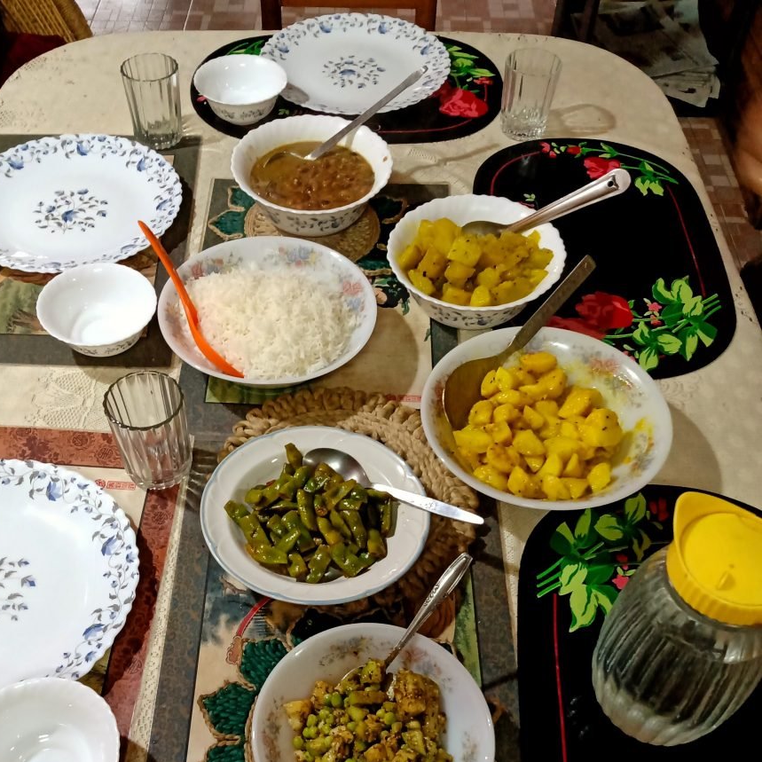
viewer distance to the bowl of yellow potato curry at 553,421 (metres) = 1.15
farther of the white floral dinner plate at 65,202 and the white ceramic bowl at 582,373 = white floral dinner plate
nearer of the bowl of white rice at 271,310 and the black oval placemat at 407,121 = bowl of white rice
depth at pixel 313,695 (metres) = 1.00
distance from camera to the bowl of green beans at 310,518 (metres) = 1.09
